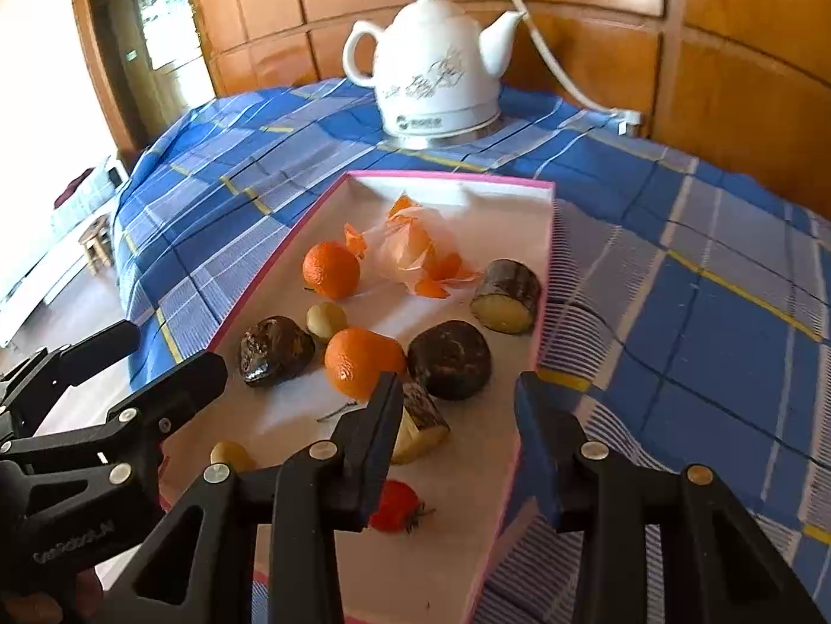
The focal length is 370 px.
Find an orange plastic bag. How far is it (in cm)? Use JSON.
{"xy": [411, 247], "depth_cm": 20.5}
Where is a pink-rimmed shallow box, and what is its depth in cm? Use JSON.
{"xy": [414, 585], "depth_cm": 12.0}
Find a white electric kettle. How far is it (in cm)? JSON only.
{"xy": [437, 65], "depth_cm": 33.1}
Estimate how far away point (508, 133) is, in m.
0.409
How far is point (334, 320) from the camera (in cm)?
20.6
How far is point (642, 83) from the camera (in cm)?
37.4
